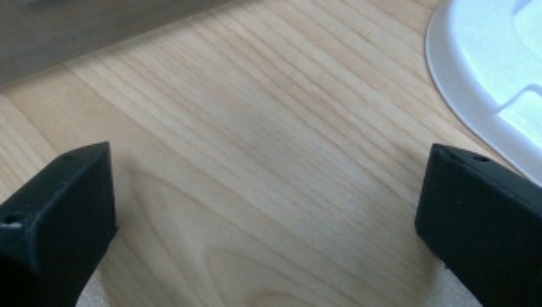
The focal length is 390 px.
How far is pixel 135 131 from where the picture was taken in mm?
111

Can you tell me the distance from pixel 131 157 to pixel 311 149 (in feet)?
0.17

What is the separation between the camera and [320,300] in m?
0.10

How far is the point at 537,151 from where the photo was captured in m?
0.11

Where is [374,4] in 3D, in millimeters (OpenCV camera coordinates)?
(36, -53, 142)

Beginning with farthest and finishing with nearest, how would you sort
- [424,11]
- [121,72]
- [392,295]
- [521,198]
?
[424,11], [121,72], [392,295], [521,198]

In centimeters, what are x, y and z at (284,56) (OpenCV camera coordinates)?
(0.4, -3.2, 12.8)

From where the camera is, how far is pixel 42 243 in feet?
0.19

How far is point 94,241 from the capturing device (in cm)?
7.6

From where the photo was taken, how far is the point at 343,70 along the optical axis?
0.13 metres

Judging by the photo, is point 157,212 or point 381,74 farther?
point 381,74

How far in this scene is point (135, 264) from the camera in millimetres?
94

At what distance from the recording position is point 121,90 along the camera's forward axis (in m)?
0.12

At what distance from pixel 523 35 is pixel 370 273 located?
0.09 meters

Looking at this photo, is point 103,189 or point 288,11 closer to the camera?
point 103,189

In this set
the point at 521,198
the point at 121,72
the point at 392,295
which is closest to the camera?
the point at 521,198

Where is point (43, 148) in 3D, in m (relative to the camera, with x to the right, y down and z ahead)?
(-0.065, -0.002, 0.106)

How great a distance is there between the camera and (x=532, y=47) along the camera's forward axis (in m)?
0.13

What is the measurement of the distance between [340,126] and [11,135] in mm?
97

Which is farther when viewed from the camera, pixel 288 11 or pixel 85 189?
pixel 288 11

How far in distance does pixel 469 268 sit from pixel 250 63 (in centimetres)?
8.2

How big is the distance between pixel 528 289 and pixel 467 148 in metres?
0.06
